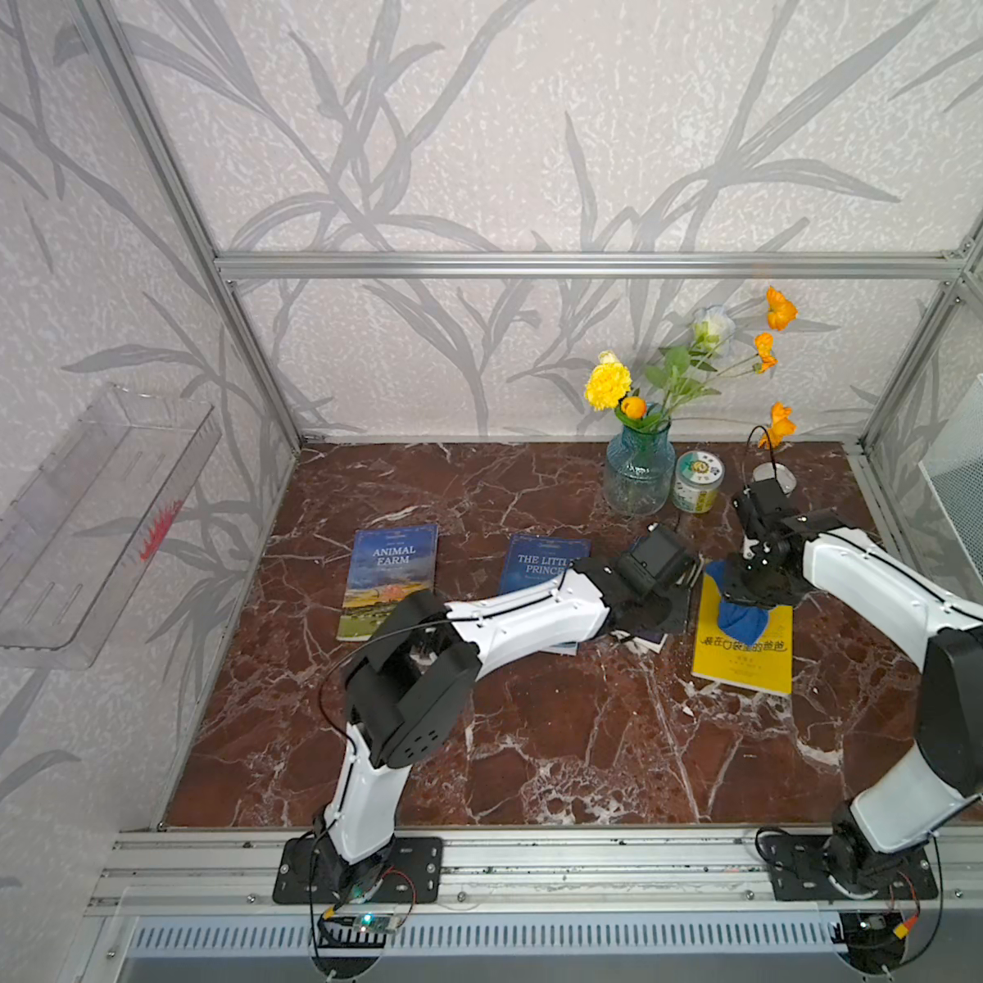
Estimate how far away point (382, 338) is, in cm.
108.9
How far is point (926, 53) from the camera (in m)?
0.770
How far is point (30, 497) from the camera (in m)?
0.651
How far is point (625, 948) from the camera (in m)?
0.706
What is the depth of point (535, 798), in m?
0.811
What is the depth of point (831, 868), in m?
0.729
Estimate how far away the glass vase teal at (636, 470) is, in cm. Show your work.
True size ≈ 12.1 cm
Edges: (601, 470), (672, 470)
Apparent size = 672 − 601 = 71 px
Focal length ≈ 600 px
Depth = focal length × true size / apparent size = 600 × 12.1 / 71 = 102.3 cm
